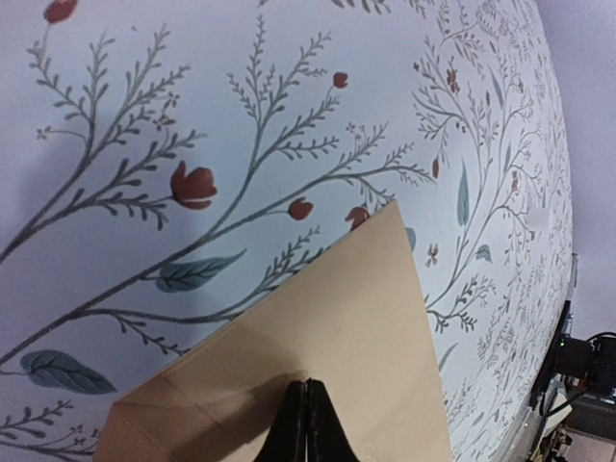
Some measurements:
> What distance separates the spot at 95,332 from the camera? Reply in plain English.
Maybe 6.1 centimeters.
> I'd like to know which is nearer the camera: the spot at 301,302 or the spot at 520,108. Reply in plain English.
The spot at 301,302 is in front.
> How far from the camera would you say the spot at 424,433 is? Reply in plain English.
Its depth is about 15.4 centimeters.
